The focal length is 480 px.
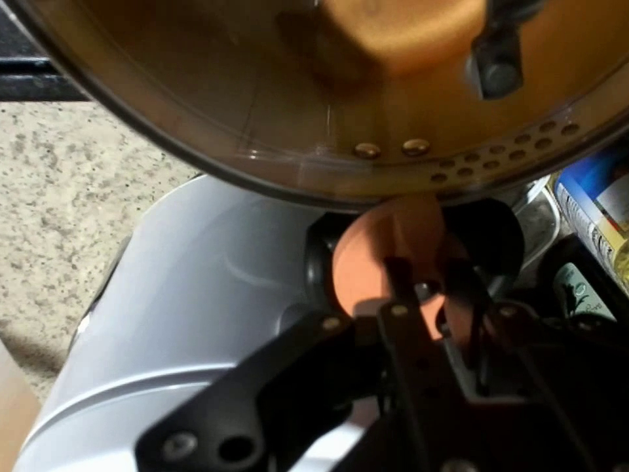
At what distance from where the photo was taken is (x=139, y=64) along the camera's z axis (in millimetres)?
146

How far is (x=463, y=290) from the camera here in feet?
0.464

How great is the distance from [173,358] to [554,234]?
0.324 m

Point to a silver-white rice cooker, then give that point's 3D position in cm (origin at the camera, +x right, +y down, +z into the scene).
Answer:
[196, 282], at (-6.1, 2.4, 25.4)

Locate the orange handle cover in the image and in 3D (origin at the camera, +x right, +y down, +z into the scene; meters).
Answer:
(356,275), at (0.015, 0.014, 0.167)

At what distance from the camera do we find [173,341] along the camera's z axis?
0.218 meters

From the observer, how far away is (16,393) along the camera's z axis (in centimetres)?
111.1

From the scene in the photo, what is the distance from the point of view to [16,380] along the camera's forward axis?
1.137m

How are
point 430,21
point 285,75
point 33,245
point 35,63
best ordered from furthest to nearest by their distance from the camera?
1. point 33,245
2. point 35,63
3. point 430,21
4. point 285,75

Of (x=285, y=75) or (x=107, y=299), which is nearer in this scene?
(x=285, y=75)

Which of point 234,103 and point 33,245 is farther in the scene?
point 33,245

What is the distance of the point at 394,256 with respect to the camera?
16.4 centimetres

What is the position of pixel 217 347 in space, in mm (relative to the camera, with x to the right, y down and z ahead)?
(-41, 48, 209)

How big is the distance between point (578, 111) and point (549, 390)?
112 mm

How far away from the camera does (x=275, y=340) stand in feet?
0.374

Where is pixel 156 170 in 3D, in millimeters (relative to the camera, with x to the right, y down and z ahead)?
(-120, -50, 374)

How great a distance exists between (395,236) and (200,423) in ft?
0.304

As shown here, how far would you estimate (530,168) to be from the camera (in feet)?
0.523
